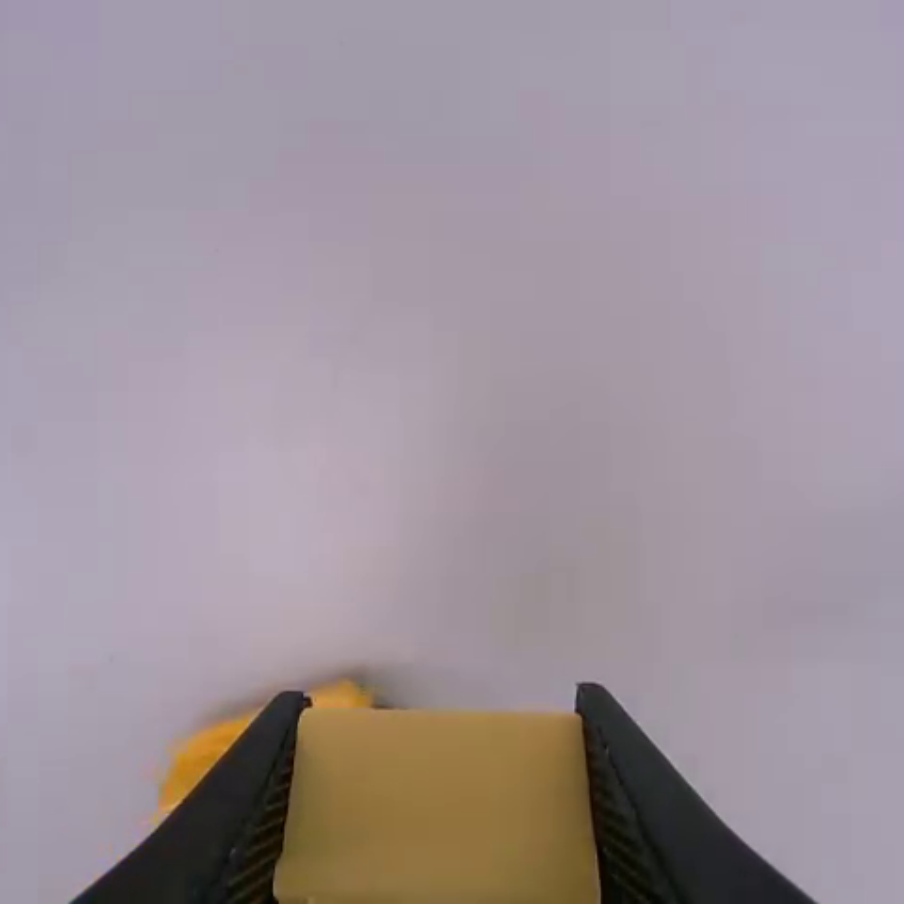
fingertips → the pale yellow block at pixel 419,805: 1.8 cm.
